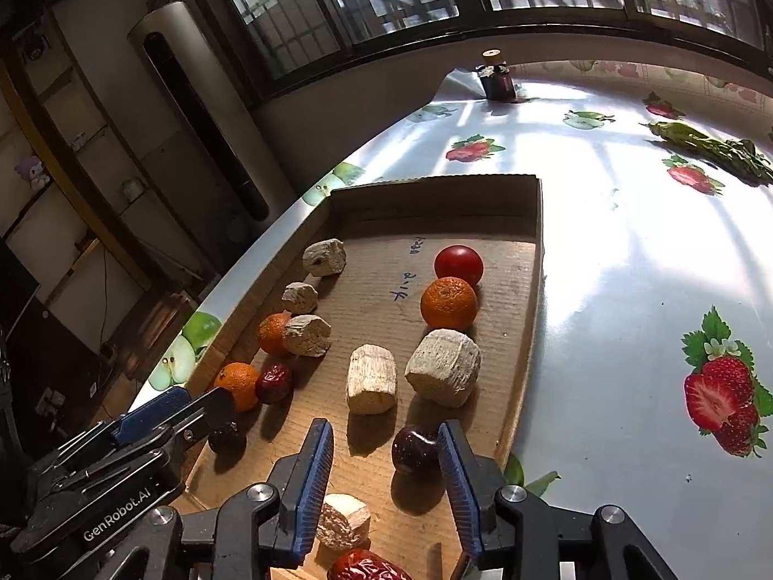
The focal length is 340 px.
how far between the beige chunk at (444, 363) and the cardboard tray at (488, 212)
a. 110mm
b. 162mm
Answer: b.
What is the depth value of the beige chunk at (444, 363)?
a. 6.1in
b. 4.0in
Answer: a.
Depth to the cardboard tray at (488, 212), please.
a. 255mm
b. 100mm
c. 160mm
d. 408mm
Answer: a.
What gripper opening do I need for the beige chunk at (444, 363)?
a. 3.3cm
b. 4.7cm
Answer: a.
